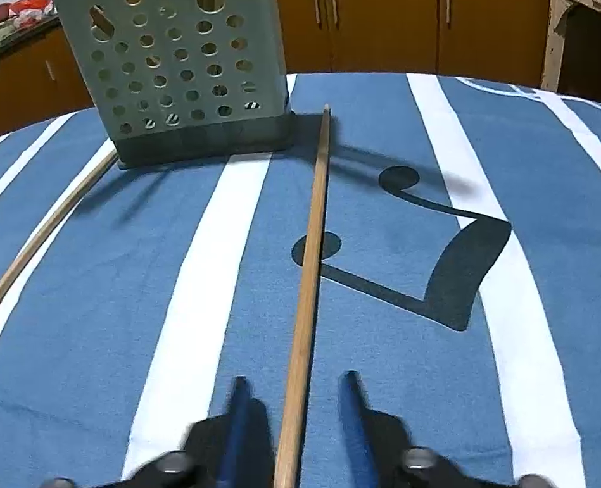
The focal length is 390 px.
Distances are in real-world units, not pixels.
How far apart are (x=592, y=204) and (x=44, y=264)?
331 millimetres

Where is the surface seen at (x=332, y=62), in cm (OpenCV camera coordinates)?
(11.5, -65.4, 129.9)

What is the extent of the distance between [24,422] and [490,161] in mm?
288

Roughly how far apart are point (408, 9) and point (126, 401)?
137.5 cm

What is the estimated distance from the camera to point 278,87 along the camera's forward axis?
226 millimetres

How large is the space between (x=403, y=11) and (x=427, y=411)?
1353 mm

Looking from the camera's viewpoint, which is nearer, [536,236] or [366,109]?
[536,236]

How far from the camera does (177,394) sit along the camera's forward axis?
131 mm

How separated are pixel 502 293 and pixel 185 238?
15.3 cm

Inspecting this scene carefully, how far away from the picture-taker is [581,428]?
0.101m

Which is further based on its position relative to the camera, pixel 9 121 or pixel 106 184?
pixel 9 121

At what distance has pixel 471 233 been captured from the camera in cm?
17.6

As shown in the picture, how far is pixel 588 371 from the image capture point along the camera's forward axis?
0.116 metres

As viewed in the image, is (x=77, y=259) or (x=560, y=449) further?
(x=77, y=259)

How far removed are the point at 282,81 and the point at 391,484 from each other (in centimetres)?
22.3

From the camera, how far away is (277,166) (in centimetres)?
23.6

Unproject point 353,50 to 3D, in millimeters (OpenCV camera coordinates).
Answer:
(186, -686, 1256)

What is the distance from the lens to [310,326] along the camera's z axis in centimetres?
14.4

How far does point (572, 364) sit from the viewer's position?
0.119 metres

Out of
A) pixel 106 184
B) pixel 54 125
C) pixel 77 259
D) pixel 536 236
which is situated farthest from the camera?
pixel 54 125

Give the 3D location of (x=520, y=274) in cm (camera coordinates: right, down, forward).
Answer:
(9.9, 1.1, 15.6)

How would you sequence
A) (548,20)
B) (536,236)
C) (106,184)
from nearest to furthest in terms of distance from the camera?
(536,236)
(106,184)
(548,20)

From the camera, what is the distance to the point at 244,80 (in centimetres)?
21.9
